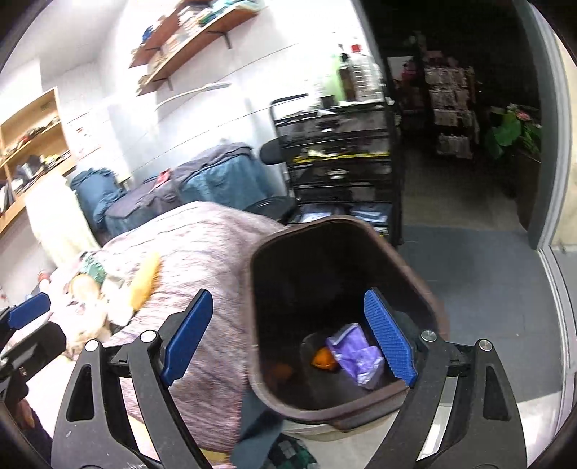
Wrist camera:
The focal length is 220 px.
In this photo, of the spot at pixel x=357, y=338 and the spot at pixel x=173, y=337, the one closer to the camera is the spot at pixel x=173, y=337.
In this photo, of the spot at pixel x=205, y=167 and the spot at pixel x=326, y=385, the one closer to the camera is the spot at pixel x=326, y=385.
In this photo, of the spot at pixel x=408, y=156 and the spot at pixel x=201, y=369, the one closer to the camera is the spot at pixel x=201, y=369.
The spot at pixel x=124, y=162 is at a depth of ninety-one inches.
